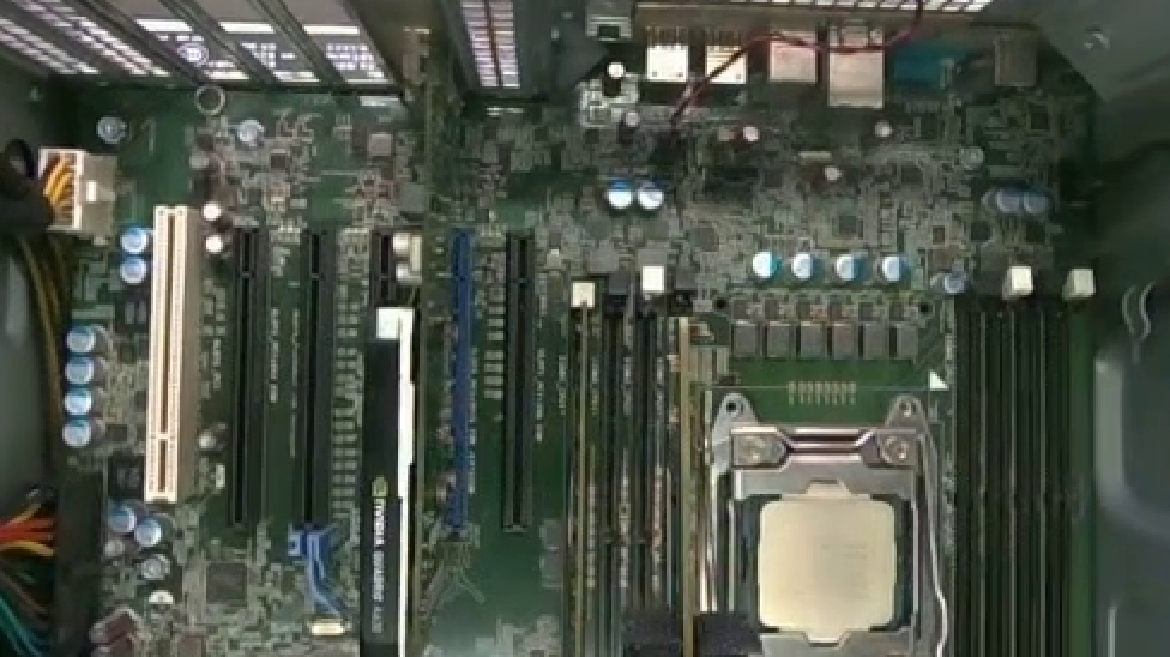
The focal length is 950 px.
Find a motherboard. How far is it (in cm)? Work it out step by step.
Position in the image: (701, 382)
Edge pixels: (92, 472), (1067, 402)
Size in the image = sqrt((1067 - 92)**2 + (472 - 402)**2) = 978 px
True size ~ 30.3 cm
Distance = focal length * true size / size in the image = 950 * 30.3 / 978 = 29.4 cm
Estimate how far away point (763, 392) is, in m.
0.300
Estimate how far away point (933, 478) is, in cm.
30.3
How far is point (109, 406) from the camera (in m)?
0.282
